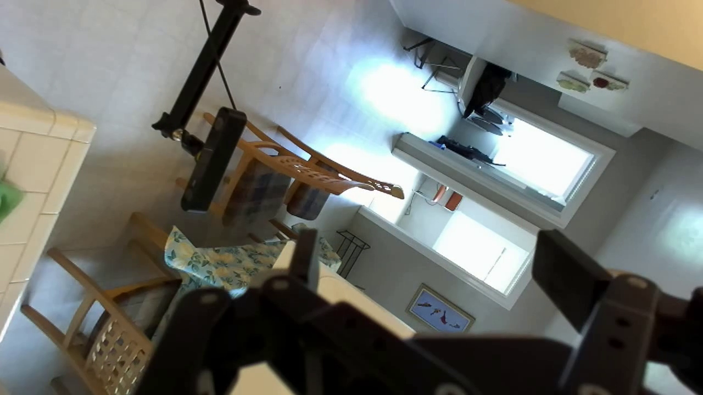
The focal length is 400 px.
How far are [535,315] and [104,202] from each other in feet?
12.87

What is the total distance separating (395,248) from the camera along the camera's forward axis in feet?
15.25

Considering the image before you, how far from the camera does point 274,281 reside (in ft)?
0.38

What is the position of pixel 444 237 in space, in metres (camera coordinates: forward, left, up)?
(4.909, -1.119, -0.477)

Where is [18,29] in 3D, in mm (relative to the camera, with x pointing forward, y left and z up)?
(1355, 1121, 568)

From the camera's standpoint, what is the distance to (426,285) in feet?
14.72

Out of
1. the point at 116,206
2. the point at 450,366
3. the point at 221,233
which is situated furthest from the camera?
the point at 221,233

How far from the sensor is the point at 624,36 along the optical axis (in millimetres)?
1736

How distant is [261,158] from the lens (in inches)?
83.55

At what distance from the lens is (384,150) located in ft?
14.71

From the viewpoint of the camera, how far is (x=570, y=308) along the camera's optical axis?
0.14 m

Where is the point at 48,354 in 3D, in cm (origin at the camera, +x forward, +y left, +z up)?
(217.5, 163.9, -84.3)

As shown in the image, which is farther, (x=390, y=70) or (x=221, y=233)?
(x=390, y=70)

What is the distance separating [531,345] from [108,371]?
2.12 m

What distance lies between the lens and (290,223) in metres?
3.59

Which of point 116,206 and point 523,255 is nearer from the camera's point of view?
point 116,206

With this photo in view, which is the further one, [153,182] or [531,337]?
[153,182]

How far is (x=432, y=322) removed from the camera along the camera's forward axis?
4410 mm

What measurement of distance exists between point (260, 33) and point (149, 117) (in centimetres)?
74.2

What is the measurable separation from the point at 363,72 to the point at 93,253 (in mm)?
2265

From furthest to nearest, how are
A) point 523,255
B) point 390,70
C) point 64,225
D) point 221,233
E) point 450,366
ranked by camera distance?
point 523,255 → point 390,70 → point 221,233 → point 64,225 → point 450,366

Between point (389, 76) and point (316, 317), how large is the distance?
12.305 ft

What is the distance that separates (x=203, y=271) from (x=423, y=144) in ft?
11.20
